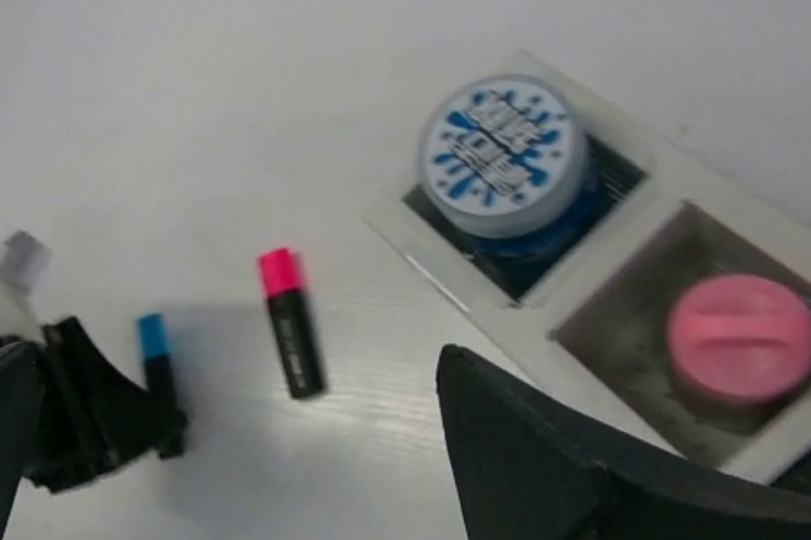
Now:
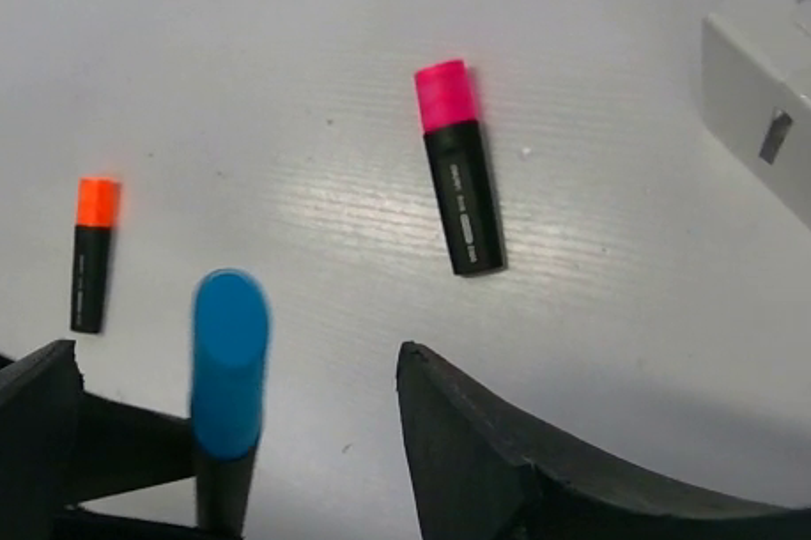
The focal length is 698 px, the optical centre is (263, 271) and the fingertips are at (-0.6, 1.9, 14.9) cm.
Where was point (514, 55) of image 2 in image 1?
[323, 244]
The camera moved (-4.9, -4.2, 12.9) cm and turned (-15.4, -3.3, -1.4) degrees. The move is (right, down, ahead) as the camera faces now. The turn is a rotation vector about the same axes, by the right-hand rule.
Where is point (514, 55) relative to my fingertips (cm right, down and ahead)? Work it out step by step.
Same point in image 1: (323, 244)
Lens distortion: small
Without the rotation = (323, 244) rotated by (15.4, 3.3, 1.4) degrees = (371, 51)
Parallax in x = 371 - 514 = -143 px
Pixels from centre = 371 - 263 = 108 px
Depth = (focal length * move right - pixels from centre * move ahead) / parallax = (698 * (-4.9) - 108 * 12.9) / (-143) = (-3420.2 - 1393.2) / (-143) = -4813.4 / (-143) = 33.7 cm
Right of the camera ~ 12.2 cm
Down from the camera ~ -10.5 cm
Offset = (right, down, depth) - fingertips = (12.2, -10.5, 33.7) - (-0.6, 1.9, 14.9) = (12.8, -12.4, 18.8) cm
Between the fingers? no
